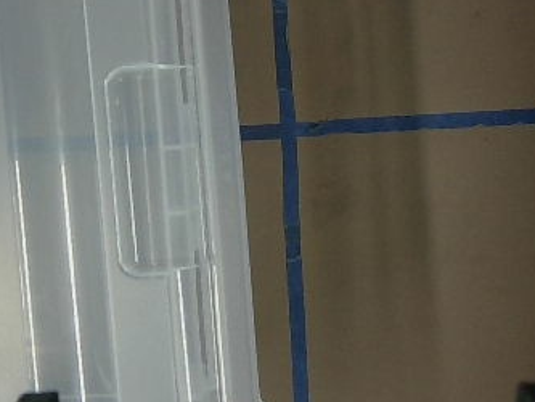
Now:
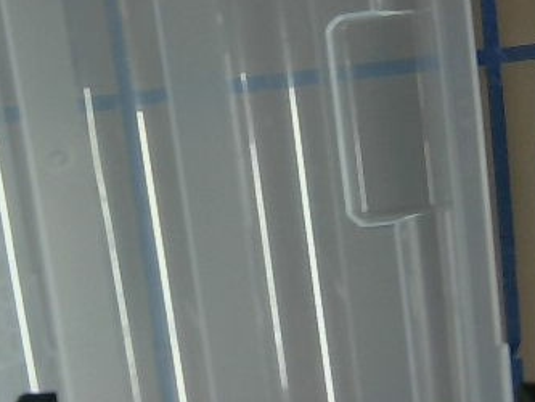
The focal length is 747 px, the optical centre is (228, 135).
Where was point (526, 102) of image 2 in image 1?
out of view
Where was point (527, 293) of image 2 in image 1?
out of view
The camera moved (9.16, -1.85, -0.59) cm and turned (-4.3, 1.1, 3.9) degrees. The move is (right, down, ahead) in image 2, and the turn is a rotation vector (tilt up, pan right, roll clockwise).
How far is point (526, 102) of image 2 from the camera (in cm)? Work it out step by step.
In image 1: out of view, so can't triangulate
Estimated depth ≈ 48.1 cm
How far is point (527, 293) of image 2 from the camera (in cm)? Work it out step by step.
In image 1: out of view, so can't triangulate
Estimated depth ≈ 49.7 cm
